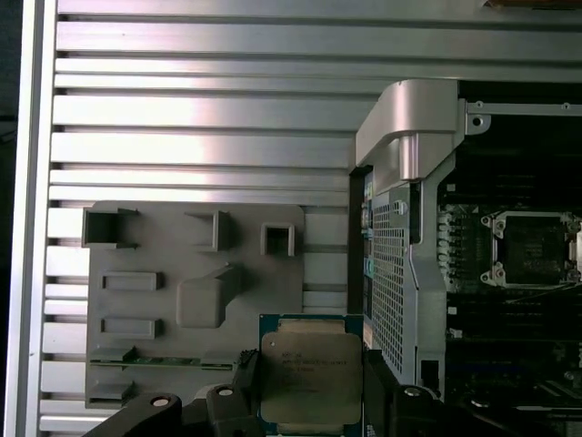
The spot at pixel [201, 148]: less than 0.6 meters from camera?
Yes.

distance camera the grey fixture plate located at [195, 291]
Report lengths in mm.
Approximately 226 millimeters.

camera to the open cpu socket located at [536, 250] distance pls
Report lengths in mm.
It's roughly 347 millimeters from the lens.

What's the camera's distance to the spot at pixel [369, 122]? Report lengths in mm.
259 millimeters from the camera.

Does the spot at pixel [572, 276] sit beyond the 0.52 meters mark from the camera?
No.

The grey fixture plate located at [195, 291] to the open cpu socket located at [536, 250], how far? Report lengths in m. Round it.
That's roughly 0.32 meters.

